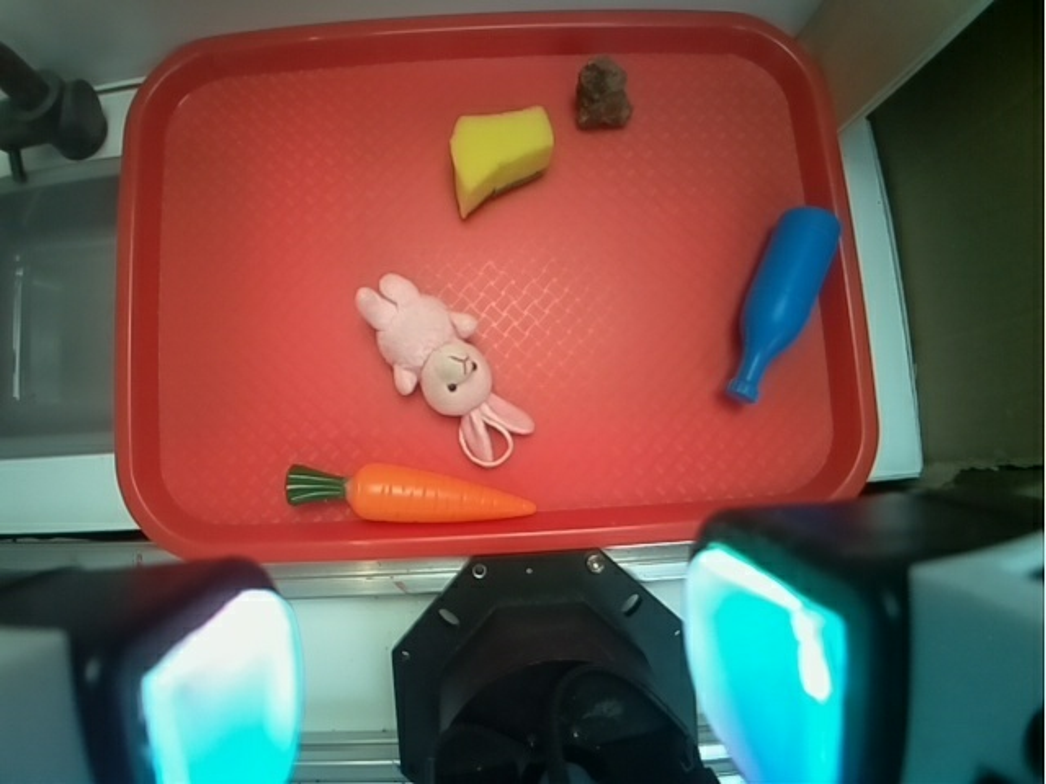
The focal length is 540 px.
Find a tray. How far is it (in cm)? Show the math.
Pixel: (489, 531)
Endpoints: (116, 305), (855, 263)
Size in the image = √((855 − 116)² + (305 − 263)²) = 740 px
Real size ≈ 44.5 cm
Depth = focal length × real size ÷ size in the image = 540 × 44.5 ÷ 740 = 32.5 cm
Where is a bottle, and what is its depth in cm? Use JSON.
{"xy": [780, 299], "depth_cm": 30.6}
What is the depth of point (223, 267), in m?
0.33
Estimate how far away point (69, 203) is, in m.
0.34
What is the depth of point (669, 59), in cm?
34.9
